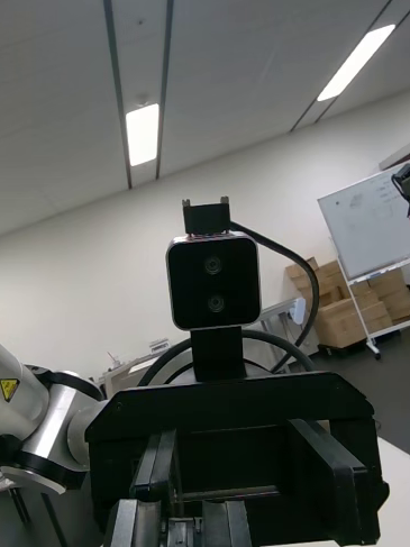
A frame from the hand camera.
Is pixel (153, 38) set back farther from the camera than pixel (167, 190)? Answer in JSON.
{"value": false}
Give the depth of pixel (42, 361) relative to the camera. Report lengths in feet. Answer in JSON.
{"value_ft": 15.1}
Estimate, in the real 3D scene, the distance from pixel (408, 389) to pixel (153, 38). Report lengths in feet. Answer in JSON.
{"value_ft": 10.0}
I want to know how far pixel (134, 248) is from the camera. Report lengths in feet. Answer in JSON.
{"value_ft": 16.2}
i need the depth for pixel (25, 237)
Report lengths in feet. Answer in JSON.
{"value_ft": 15.9}
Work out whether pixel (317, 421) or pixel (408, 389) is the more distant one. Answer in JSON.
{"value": "pixel (408, 389)"}
